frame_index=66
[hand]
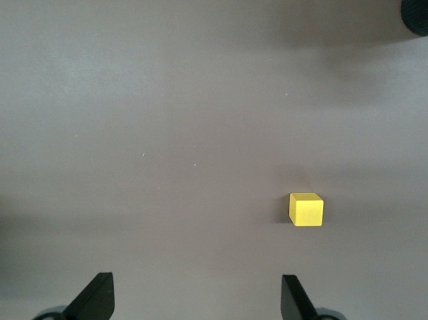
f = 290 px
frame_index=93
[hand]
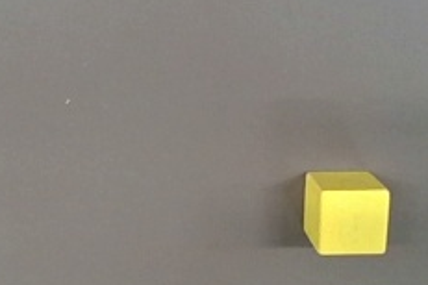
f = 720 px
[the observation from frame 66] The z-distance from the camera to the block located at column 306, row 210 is 51.3 cm.
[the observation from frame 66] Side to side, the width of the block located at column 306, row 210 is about 6.3 cm.
